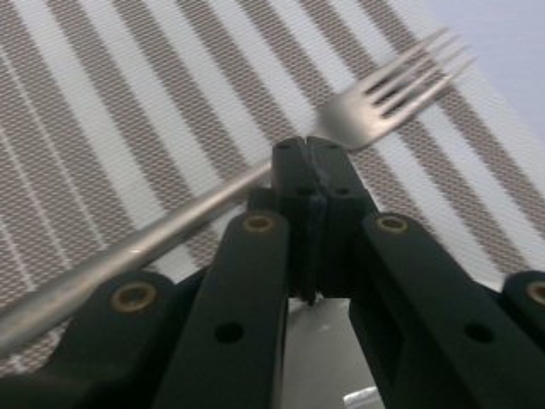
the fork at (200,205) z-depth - 13.2cm
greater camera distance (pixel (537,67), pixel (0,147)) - pixel (537,67)
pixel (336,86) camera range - 14.9cm
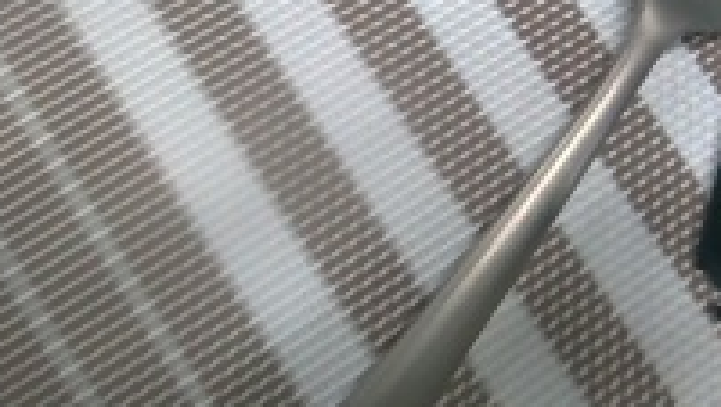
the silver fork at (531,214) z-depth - 11.8cm
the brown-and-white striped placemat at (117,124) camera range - 11.1cm
